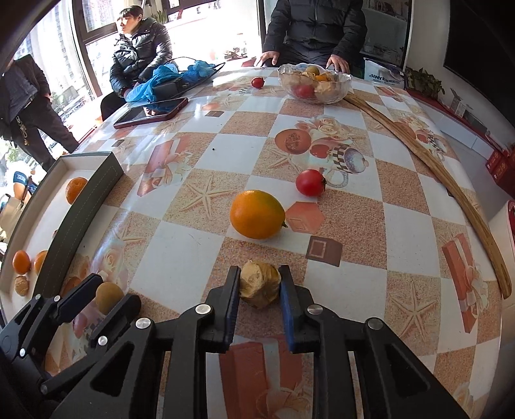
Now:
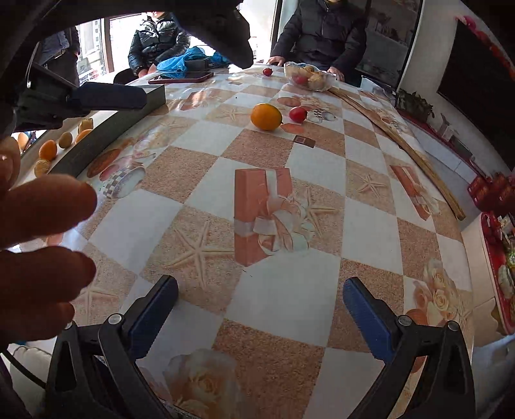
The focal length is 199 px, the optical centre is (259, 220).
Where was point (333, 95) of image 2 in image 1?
[350, 105]
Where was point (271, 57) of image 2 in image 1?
[263, 53]
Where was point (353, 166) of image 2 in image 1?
[397, 284]
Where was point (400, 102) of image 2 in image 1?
[408, 81]
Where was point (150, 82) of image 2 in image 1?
[116, 127]
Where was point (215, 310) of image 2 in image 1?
out of view
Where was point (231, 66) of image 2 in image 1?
[212, 79]
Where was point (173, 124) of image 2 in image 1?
[128, 234]
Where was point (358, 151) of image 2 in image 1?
[403, 239]
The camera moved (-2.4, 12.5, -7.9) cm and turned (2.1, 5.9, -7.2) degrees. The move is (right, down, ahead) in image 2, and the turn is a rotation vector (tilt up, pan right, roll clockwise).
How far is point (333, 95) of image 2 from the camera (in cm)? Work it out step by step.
Match in image 1: (350, 105)
Lens distortion: too large to triangulate
Depth by eye ~ 37.1 cm
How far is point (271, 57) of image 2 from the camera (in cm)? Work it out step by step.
Match in image 1: (263, 53)
Lens distortion: too large to triangulate
Depth by eye ~ 91.6 cm
